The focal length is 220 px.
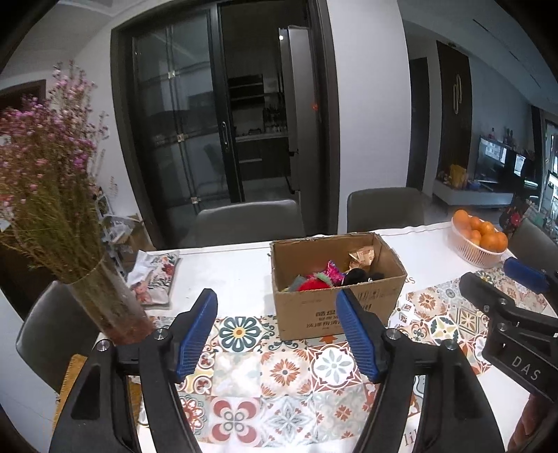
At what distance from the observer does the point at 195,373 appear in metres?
0.34

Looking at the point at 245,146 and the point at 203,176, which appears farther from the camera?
the point at 245,146

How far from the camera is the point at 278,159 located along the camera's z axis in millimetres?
3208

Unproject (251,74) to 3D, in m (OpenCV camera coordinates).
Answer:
(-0.383, -2.513, 2.600)

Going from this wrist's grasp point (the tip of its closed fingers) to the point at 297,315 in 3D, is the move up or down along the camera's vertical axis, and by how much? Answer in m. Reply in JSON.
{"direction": "down", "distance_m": 0.098}

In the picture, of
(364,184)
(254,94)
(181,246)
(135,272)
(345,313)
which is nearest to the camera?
(345,313)

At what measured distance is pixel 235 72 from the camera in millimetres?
2558

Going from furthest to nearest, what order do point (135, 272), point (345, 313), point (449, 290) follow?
point (135, 272) → point (449, 290) → point (345, 313)

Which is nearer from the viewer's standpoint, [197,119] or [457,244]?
[457,244]

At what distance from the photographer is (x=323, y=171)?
5.188ft

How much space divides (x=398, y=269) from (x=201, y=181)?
1502mm

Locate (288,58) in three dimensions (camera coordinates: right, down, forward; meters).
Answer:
(0.086, -1.304, 1.156)

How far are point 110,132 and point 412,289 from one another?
1956 millimetres

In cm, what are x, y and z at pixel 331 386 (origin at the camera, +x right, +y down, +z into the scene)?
(9.8, 26.7, 30.7)

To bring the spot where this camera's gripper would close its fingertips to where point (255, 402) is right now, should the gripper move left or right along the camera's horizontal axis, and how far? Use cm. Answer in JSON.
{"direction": "left", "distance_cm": 3.6}

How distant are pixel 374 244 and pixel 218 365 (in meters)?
0.42

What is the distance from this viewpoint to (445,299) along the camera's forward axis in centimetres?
41.1

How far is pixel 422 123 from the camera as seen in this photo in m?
2.16

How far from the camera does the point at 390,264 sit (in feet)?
1.25

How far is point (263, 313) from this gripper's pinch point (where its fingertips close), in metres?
0.37

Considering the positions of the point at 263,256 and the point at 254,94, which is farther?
the point at 254,94

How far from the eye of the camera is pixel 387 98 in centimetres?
110.6

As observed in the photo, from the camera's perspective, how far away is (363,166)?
139.2 centimetres

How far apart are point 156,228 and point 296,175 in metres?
1.27

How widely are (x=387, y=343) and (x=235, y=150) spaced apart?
1554 millimetres

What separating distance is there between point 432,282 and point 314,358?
387 mm

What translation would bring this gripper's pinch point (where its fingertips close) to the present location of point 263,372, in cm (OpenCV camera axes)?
(-2.5, 22.0, 21.4)
